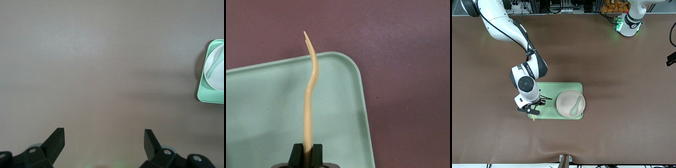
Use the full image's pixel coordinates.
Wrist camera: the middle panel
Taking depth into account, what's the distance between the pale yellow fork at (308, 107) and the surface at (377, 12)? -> 15.1 centimetres
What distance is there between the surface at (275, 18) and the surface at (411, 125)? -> 21.4 centimetres
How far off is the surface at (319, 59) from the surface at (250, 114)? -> 10.5 centimetres
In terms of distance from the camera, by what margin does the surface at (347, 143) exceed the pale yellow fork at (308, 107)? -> 8.1 centimetres
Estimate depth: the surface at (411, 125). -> 25.5 centimetres
